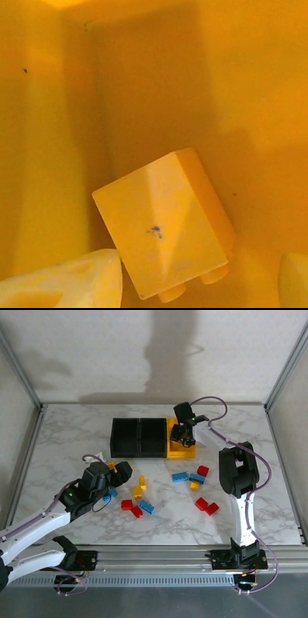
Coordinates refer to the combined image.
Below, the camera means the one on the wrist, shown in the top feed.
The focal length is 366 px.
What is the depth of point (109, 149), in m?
0.150
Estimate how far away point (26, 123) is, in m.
0.106
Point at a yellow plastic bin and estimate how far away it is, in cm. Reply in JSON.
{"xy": [13, 89], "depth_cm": 10.3}
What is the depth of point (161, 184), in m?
0.114
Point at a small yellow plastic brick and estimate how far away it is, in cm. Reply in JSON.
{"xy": [162, 223], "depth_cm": 11.5}
